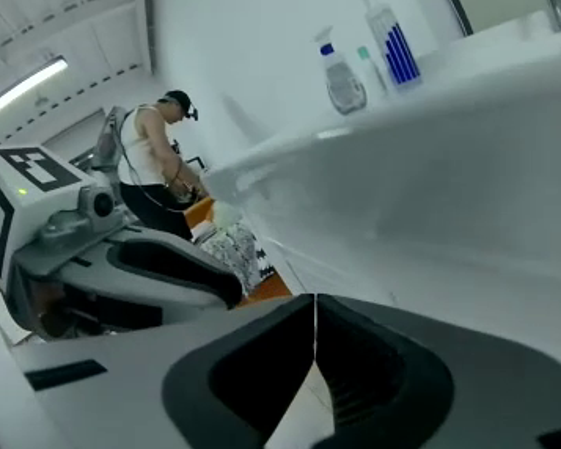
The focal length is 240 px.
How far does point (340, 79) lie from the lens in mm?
361

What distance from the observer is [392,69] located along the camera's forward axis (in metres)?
0.375

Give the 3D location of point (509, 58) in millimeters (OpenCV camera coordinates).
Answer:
(322, -223, 184)

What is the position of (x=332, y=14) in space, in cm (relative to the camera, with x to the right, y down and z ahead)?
(12.8, -58.4, 49.0)

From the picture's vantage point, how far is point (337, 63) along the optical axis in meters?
0.350

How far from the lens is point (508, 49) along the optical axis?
0.664ft

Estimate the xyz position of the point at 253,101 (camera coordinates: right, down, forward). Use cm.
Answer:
(-16.0, -65.0, 115.9)

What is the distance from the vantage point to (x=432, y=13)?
32.7 centimetres

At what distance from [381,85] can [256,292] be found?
746 millimetres

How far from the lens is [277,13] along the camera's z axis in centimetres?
64.3

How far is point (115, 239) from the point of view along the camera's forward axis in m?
0.167

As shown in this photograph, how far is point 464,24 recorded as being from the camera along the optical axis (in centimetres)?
35.3

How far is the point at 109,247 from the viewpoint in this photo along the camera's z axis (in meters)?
0.158
